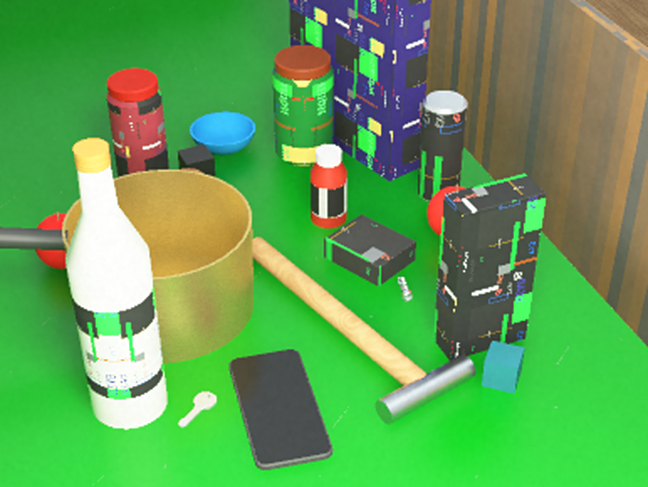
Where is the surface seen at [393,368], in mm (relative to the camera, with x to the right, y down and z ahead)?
(71, 127, 1172)

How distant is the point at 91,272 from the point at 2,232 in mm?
211

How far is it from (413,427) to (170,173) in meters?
0.404

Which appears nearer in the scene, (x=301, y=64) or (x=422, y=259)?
(x=422, y=259)

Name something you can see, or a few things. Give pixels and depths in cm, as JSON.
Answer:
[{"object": "phone", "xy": [279, 410], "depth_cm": 113.9}, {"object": "box", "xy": [487, 264], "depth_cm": 114.8}, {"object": "bottle", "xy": [328, 188], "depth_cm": 136.8}, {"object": "block", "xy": [502, 366], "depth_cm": 115.4}]

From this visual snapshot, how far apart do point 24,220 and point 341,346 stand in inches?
17.89

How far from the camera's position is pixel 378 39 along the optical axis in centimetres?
139.0

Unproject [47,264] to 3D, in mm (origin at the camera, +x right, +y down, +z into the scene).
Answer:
(-318, 24, 1321)

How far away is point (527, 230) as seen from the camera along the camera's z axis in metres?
1.144

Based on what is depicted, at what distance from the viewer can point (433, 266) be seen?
1341mm

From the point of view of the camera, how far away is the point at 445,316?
1.190 metres

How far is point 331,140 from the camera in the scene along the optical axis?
1513 millimetres

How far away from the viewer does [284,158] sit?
1512mm

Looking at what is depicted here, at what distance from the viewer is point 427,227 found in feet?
4.601

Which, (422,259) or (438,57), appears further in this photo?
(438,57)

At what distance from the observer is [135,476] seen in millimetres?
1080

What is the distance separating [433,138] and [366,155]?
0.139 meters
